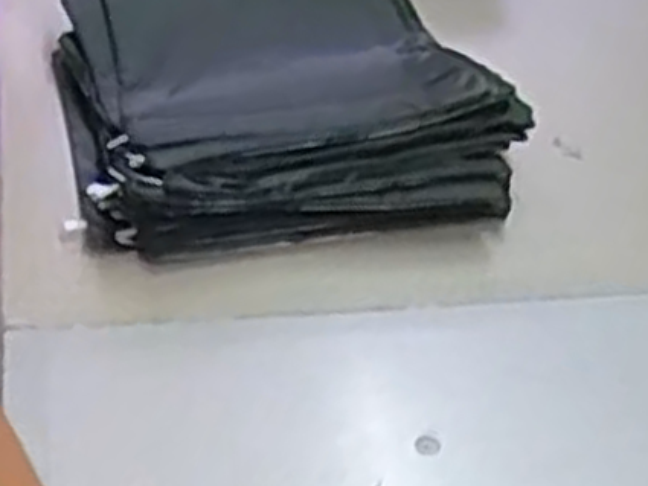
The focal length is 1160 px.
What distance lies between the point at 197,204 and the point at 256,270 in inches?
2.38

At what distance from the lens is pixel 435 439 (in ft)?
2.159

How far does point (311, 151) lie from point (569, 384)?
232mm

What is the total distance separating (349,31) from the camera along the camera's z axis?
988mm

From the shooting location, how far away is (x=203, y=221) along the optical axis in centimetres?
75.6

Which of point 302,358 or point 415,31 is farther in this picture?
point 415,31

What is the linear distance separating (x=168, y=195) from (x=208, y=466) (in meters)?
0.184

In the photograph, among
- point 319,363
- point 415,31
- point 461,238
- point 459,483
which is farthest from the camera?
point 415,31

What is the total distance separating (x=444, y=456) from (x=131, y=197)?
264mm

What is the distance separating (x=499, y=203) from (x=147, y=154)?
0.249 meters

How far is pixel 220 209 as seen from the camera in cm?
75.5

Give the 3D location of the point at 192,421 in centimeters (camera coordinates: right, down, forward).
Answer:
(-7.6, 10.3, 66.5)

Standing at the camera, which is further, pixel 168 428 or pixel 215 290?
pixel 215 290

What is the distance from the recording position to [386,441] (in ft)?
2.155

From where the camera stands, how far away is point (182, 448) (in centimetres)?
65.2

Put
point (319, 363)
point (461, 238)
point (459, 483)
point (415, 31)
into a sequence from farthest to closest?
point (415, 31), point (461, 238), point (319, 363), point (459, 483)

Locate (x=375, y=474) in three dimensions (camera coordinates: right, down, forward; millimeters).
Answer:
(27, 127, 644)

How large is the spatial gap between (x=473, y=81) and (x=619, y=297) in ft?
0.645

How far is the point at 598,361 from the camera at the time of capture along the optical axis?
72.4cm

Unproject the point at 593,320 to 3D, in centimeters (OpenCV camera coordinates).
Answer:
(17.1, 5.0, 76.1)

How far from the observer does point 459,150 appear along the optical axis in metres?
0.818

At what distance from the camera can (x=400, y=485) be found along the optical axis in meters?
0.642

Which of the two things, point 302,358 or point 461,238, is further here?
point 461,238
